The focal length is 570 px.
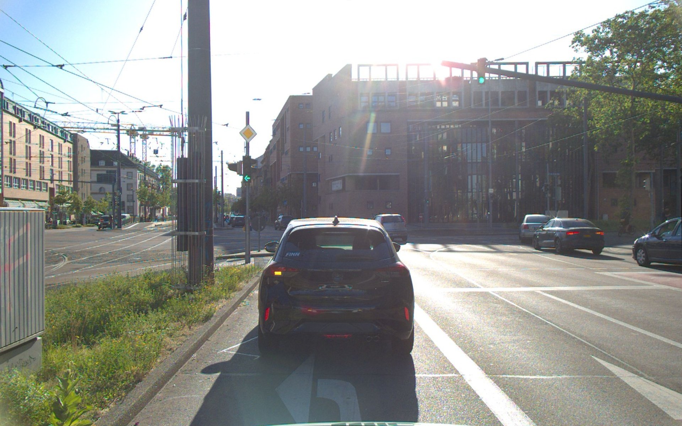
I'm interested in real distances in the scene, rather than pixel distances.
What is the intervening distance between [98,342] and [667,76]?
44.5 metres

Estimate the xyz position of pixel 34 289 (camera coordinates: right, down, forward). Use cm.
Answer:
(-267, 66, 491)

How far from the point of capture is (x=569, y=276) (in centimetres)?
1426

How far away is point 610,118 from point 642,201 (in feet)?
129

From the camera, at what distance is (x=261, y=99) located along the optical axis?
1141 inches

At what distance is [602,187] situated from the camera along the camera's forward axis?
7419 centimetres

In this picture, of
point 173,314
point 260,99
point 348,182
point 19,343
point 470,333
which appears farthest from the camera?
point 348,182

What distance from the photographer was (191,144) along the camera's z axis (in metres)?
10.6

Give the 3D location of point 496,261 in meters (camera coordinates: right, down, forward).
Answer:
(4.88, 1.61, 18.74)

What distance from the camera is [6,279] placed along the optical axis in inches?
175

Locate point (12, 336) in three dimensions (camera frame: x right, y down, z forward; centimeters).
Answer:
(-261, 95, 448)

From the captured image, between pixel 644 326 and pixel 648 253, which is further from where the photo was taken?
pixel 648 253

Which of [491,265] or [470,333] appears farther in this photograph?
[491,265]

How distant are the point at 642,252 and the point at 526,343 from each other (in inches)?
513

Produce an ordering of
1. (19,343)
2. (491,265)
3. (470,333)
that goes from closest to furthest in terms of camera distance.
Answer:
(19,343), (470,333), (491,265)

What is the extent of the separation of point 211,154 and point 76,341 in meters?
4.96

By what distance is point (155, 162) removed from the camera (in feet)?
127

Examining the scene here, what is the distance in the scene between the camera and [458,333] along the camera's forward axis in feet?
24.4

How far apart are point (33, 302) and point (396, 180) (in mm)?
72477

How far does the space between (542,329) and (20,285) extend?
6173 mm

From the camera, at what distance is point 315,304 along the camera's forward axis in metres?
5.72

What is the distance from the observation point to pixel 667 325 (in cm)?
805
